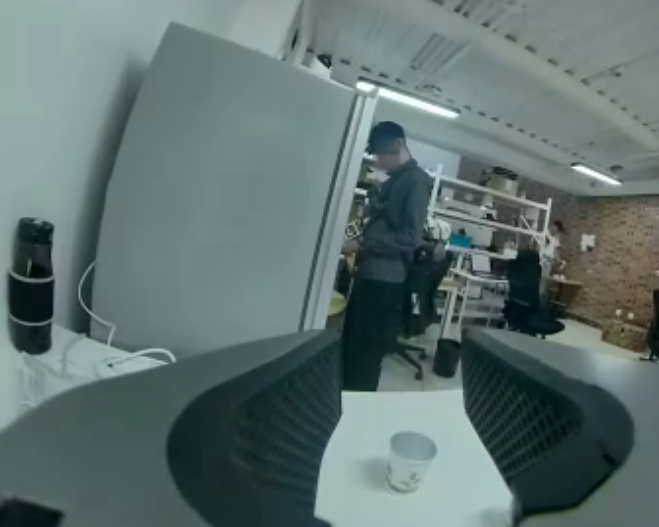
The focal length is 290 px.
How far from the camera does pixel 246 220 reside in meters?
0.696

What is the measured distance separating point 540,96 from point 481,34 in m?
1.419

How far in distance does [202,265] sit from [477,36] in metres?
2.445

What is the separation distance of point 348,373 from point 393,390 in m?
0.737

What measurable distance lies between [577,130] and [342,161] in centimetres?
410.6

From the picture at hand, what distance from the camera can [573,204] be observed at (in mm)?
4217

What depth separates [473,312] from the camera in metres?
4.008

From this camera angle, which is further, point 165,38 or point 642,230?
point 642,230

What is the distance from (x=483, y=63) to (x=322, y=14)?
1.715 metres

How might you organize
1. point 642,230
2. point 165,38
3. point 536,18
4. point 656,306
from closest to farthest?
1. point 165,38
2. point 536,18
3. point 656,306
4. point 642,230

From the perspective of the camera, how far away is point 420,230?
4.520ft

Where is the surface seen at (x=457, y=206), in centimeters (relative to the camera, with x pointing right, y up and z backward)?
(171.3, 71.9, -368.7)

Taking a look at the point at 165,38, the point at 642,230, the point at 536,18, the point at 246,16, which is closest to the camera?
the point at 165,38

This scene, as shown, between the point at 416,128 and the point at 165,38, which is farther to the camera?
the point at 416,128

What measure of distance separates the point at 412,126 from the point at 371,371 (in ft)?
10.796

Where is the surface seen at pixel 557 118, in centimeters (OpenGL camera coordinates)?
(287.2, 173.1, -270.3)

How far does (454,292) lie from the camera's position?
267.1 cm

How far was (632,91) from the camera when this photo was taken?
1570mm

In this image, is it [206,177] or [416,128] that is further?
[416,128]

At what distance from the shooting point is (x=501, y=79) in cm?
235.3

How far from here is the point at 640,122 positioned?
6.501 ft

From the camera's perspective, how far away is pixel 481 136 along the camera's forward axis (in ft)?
12.015

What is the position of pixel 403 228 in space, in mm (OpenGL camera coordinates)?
(345, 161, -1381)
